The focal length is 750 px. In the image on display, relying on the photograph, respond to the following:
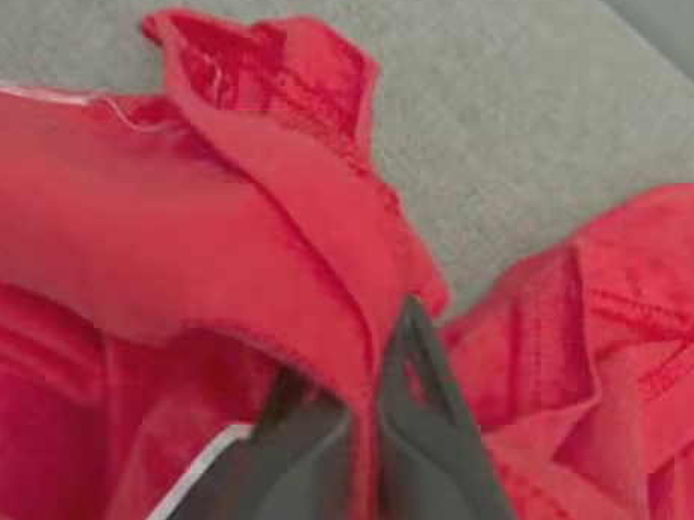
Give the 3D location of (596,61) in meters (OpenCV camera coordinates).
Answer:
(0.077, -0.062, 0.230)

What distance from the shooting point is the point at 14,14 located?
182 mm

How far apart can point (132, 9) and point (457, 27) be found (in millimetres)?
92

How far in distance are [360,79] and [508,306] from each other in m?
0.069

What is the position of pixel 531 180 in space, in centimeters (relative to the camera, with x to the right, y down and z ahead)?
(5.0, -2.2, 20.4)

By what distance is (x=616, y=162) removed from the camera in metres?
0.215

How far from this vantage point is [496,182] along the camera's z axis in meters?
0.200

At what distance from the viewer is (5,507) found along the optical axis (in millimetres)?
138

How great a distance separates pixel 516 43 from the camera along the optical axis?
222 millimetres

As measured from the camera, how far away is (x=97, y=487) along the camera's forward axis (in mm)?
148

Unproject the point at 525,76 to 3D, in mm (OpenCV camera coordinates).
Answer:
(52, -54, 218)

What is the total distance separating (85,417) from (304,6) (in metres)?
0.122

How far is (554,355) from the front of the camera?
6.84 inches

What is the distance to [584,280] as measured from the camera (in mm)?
179

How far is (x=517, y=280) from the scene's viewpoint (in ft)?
0.609
